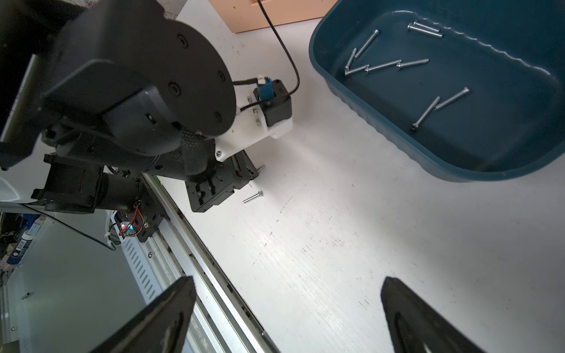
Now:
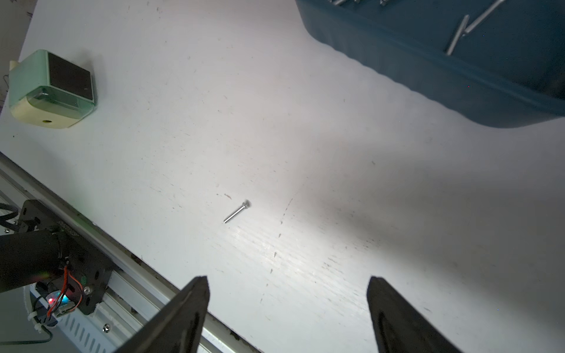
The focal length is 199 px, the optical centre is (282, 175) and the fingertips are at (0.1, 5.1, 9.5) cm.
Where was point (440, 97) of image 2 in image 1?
[404, 151]
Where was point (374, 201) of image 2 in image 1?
[347, 212]
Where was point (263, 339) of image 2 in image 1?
[249, 293]
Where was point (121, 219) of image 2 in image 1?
[179, 185]
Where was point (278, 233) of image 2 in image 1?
[276, 219]
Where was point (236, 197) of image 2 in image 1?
[255, 187]
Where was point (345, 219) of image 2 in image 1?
[324, 220]
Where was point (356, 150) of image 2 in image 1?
[343, 173]
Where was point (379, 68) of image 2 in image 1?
[367, 121]
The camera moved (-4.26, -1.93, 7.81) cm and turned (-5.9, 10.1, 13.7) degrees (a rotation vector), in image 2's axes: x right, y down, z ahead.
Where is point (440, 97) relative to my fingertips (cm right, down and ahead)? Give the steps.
In image 1: (404, 151)
Lens distortion: small
Without the rotation = (404, 151) rotated by (5.9, -10.1, -13.7) degrees = (352, 110)
Parallax in x = 352 - 440 = -88 px
Pixels from centre = 352 - 282 = 70 px
Depth = (focal length * move right - pixels from centre * move ahead) / parallax = (199 * (-4.26) - 70 * 7.81) / (-88) = (-847.74 - 546.7) / (-88) = -1394.44 / (-88) = 15.8 cm
Right of the camera ≈ 12.6 cm
Down from the camera ≈ -5.8 cm
Offset = (right, down, depth) - fingertips = (12.6, -5.8, 15.8) - (0.1, 5.1, 9.5) = (12.5, -10.9, 6.3) cm
Between the fingers? no
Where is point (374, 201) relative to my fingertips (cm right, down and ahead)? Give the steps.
In image 1: (347, 212)
Lens distortion: small
Without the rotation = (347, 212) rotated by (5.9, -10.1, -13.7) degrees = (314, 179)
Parallax in x = 314 - 374 = -60 px
Pixels from centre = 314 - 282 = 32 px
Depth = (focal length * move right - pixels from centre * move ahead) / parallax = (199 * (-4.26) - 32 * 7.81) / (-60) = (-847.74 - 249.92) / (-60) = -1097.66 / (-60) = 18.3 cm
Right of the camera ≈ 8.4 cm
Down from the camera ≈ 2.2 cm
Offset = (right, down, depth) - fingertips = (8.4, 2.2, 18.3) - (0.1, 5.1, 9.5) = (8.3, -2.9, 8.8) cm
Between the fingers? no
